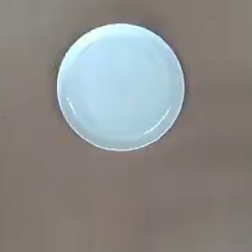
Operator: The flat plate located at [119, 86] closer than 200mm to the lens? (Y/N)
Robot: N
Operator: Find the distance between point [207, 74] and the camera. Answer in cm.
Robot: about 60.2cm
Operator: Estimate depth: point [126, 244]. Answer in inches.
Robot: about 26.1in
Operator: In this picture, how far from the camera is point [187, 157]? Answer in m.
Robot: about 0.629m
